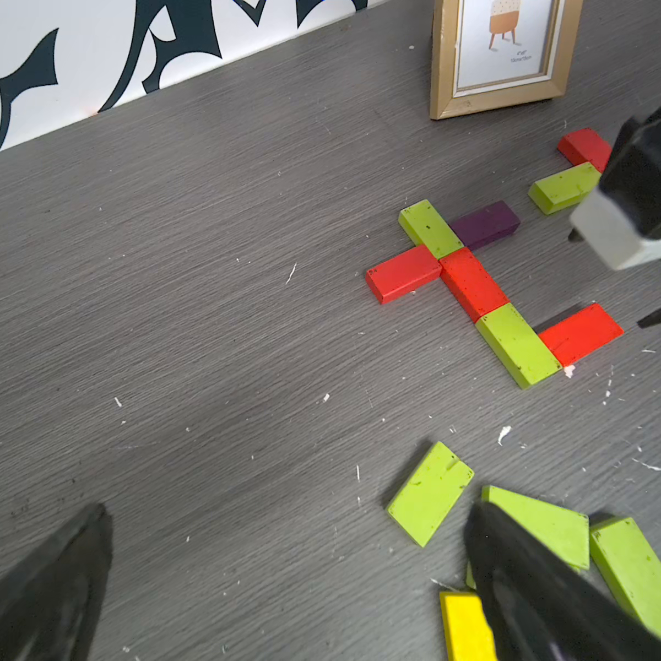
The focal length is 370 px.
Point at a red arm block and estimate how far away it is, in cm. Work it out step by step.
Location: (586, 329)
Opposite edges: (551, 351), (609, 316)
Size in the image = sqrt((609 - 551)^2 + (351 - 316)^2) = 68 px
Physical size: about 5.5 cm
Distance = focal length * physical size / size in the image = 370 * 5.5 / 68 = 29.9 cm
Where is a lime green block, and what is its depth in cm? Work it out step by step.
Location: (432, 489)
Opposite edges: (404, 528), (457, 457)
Size in the image = sqrt((457 - 404)^2 + (528 - 457)^2) = 89 px
Physical size: about 5.8 cm
Distance = focal length * physical size / size in the image = 370 * 5.8 / 89 = 24.1 cm
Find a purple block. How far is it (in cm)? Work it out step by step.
Location: (487, 223)
Opposite edges: (458, 237), (514, 213)
Size in the image = sqrt((514 - 458)^2 + (237 - 213)^2) = 61 px
Physical size: about 5.7 cm
Distance = focal length * physical size / size in the image = 370 * 5.7 / 61 = 34.6 cm
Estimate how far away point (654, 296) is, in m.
0.31
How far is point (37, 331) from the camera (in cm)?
35.7
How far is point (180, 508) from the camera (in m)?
0.28
